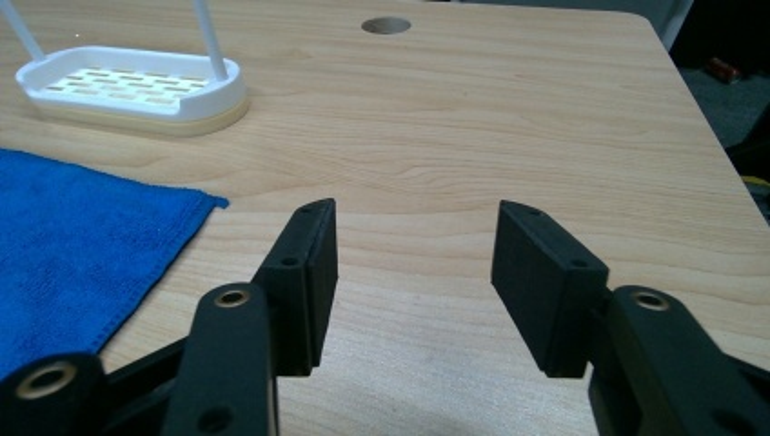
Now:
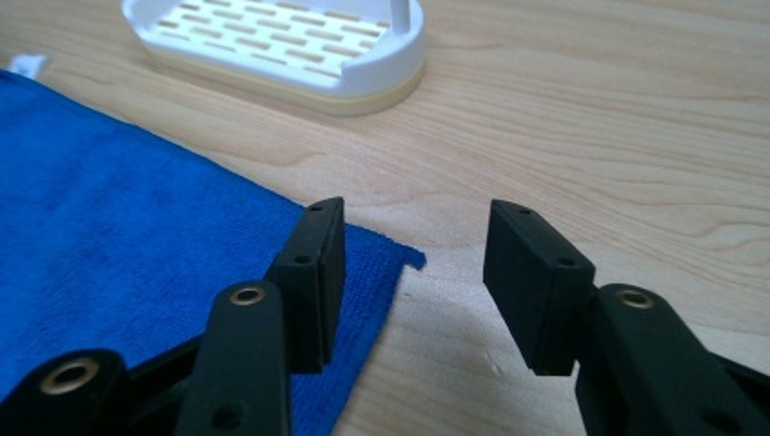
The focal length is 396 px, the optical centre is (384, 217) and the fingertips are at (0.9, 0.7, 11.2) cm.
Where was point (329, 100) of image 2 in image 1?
[174, 125]
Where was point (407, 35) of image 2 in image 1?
[226, 80]
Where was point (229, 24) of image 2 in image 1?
[106, 86]
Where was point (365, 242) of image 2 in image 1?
[187, 195]
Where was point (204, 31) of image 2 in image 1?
[84, 91]
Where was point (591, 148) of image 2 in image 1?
[345, 139]
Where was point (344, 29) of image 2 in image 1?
[192, 86]
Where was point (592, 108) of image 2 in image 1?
[351, 119]
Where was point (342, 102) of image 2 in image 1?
[184, 125]
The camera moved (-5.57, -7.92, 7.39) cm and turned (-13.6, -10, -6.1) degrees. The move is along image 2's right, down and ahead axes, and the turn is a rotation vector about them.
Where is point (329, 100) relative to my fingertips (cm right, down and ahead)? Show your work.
Match in image 1: (174, 125)
Lens distortion: small
Without the rotation = (174, 125) rotated by (13.6, 10, 6.1) degrees = (257, 10)
Disparity in y = 10 - 100 = -90 px
Pixels from centre = 10 - 217 = -207 px
Depth = (focal length * move down - pixels from centre * move ahead) / disparity = (396 * (-7.92) - (-207) * 7.39) / (-90) = (-3136.32 - (-1529.73)) / (-90) = -1606.59 / (-90) = 17.9 cm
Right of the camera = (x - centre x) * depth / focal length = (329 - 384) * 17.9 / 396 = -2.5 cm
Down from the camera = (y - centre y) * depth / focal length = (100 - 217) * 17.9 / 396 = -5.3 cm
Offset = (right, down, depth) - fingertips = (-2.5, -5.3, 17.9) - (0.9, 0.7, 11.2) = (-3.4, -6.0, 6.7) cm
Would the fingertips close on that exact spot? no
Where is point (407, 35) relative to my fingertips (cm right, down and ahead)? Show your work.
Match in image 1: (226, 80)
Lens distortion: small
Without the rotation = (226, 80) rotated by (13.6, 10, 6.1) degrees = (309, -40)
Disparity in x = 309 - 407 = -98 px
Pixels from centre = 309 - 384 = -75 px
Depth = (focal length * move right - pixels from centre * move ahead) / disparity = (396 * (-5.57) - (-75) * 7.39) / (-98) = (-2205.72 - (-554.25)) / (-98) = -1651.47 / (-98) = 16.9 cm
Right of the camera = (x - centre x) * depth / focal length = (407 - 384) * 16.9 / 396 = 1.0 cm
Down from the camera = (y - centre y) * depth / focal length = (35 - 217) * 16.9 / 396 = -7.8 cm
Offset = (right, down, depth) - fingertips = (1.0, -7.8, 16.9) - (0.9, 0.7, 11.2) = (0.1, -8.5, 5.7) cm
Would the fingertips close on that exact spot? no
